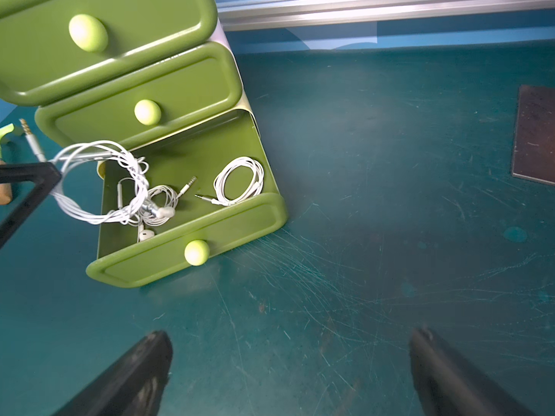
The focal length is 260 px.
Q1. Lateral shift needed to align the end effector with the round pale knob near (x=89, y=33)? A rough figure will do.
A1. 15 cm left.

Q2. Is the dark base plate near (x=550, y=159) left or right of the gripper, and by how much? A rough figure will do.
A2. 30 cm right.

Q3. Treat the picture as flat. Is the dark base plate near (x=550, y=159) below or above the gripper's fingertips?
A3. Above.

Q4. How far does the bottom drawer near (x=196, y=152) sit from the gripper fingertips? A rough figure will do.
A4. Approx. 33 cm.

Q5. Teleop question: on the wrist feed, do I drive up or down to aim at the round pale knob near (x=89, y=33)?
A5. Up.

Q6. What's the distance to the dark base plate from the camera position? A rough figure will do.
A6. Approx. 29 cm.

